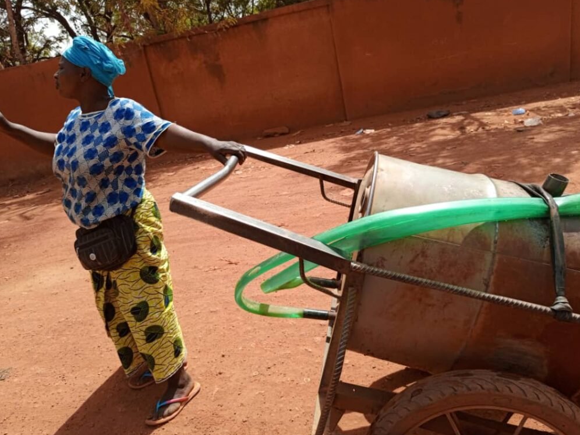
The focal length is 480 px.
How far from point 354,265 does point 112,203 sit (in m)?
1.23

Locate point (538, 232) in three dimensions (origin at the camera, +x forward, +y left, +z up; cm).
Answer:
(139, -72, -4)

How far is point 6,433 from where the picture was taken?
2.54 meters

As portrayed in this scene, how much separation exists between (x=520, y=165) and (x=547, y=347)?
3761mm

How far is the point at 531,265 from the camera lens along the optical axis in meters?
1.38

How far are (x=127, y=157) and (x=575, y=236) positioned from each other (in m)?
1.69

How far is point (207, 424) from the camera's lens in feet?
7.67

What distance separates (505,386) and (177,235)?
12.1ft

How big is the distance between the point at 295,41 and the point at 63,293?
6.28m

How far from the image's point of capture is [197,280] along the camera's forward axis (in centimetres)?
368

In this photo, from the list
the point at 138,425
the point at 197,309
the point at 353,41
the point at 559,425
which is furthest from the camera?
the point at 353,41

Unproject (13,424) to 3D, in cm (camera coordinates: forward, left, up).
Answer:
(259, 150, -112)

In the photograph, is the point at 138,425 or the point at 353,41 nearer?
the point at 138,425

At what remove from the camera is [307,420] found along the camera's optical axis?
2.24 meters

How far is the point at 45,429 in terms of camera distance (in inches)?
99.1

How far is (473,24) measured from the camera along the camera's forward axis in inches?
323

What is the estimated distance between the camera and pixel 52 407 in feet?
8.72

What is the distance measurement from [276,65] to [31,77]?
14.7 feet

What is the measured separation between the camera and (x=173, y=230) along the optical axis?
476 cm

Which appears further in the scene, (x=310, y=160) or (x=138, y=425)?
(x=310, y=160)

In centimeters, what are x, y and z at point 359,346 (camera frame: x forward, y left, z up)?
(154, -22, -42)

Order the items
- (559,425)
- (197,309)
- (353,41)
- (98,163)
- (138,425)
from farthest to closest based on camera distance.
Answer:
(353,41)
(197,309)
(138,425)
(98,163)
(559,425)

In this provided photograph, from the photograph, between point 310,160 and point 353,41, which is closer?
point 310,160
